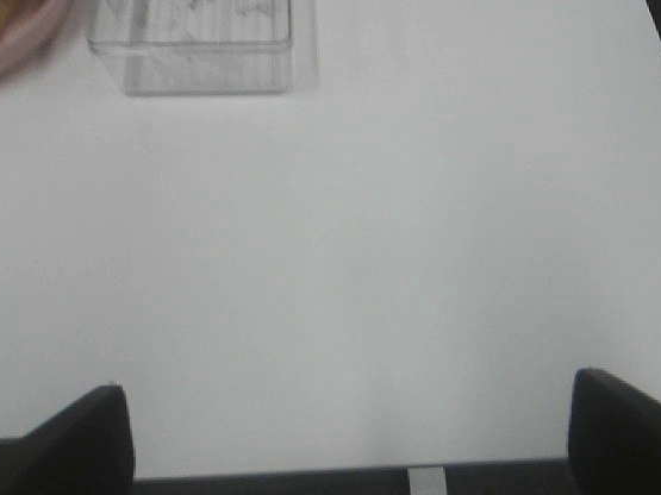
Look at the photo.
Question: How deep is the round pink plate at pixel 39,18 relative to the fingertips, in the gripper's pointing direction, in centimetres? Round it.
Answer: 35 cm.

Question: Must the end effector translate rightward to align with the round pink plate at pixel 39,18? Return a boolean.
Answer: False

